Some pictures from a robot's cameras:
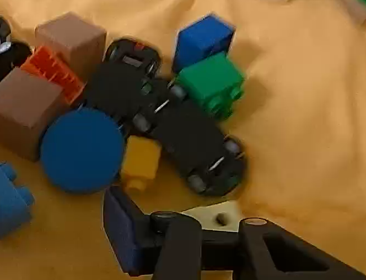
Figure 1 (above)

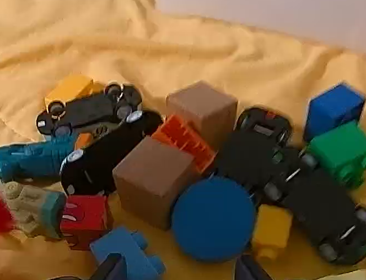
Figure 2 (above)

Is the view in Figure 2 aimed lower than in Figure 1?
no
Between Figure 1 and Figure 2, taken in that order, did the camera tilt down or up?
up
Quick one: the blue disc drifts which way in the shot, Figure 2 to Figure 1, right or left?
left
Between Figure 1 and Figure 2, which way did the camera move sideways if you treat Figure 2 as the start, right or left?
right
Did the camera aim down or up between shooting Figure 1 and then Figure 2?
up
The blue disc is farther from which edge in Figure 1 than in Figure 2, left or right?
right
